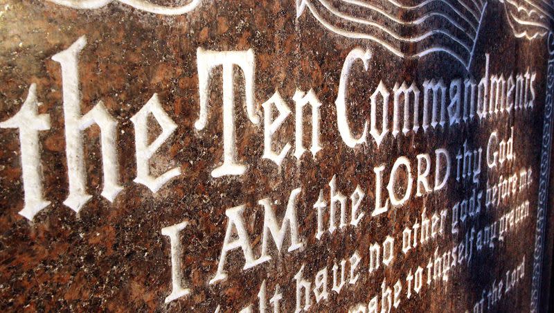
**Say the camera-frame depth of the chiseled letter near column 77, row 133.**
Maybe 32.7 centimeters.

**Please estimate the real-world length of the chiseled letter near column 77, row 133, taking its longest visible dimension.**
Around 6.8 centimeters, longest side.

